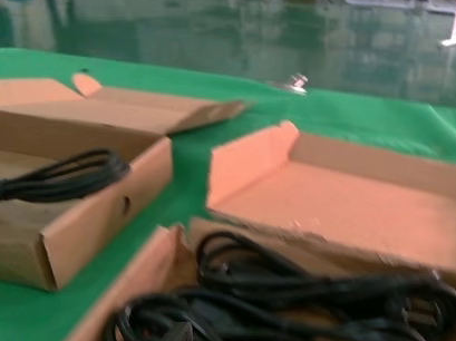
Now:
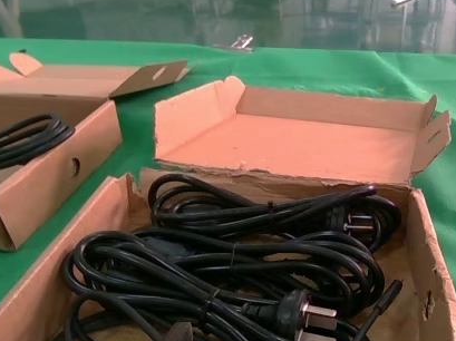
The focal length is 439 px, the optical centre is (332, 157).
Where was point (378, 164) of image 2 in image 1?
[439, 239]
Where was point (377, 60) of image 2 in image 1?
[433, 116]
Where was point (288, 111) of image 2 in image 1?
[341, 165]
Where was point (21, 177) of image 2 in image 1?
[73, 217]
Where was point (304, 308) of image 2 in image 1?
out of view
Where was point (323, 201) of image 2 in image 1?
[384, 283]
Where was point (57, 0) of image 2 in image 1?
[117, 13]
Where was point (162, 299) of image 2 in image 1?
out of view
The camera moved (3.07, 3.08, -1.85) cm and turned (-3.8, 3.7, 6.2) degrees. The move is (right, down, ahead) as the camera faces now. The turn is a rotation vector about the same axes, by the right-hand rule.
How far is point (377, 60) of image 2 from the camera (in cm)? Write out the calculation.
Same point in image 1: (433, 116)
Lens distortion: small
Corrected for the turn = (433, 116) rotated by (3.8, -3.7, -6.2) degrees = (398, 78)
Shift in x = 398 − 377 = 21 px
Pixels from centre = 398 − 332 = 66 px
Depth = (focal length × move right − pixels from centre × move ahead) ÷ shift = (439 × 3.07 − 66 × (-1.85)) ÷ 21 = (1347.73 − (-122.1)) ÷ 21 = 1469.83 ÷ 21 = 70.0 cm
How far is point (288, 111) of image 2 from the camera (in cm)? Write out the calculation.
Same point in image 1: (341, 165)
Lens distortion: small
Corrected for the turn = (341, 165) rotated by (3.8, -3.7, -6.2) degrees = (312, 136)
Shift in y = 136 − 111 = 25 px
Pixels from centre = 136 − 157 = -21 px
Depth = (focal length × move down − pixels from centre × move ahead) ÷ shift = (439 × 3.08 − (-21) × (-1.85)) ÷ 25 = (1352.12 − 38.85) ÷ 25 = 1313.27 ÷ 25 = 52.5 cm
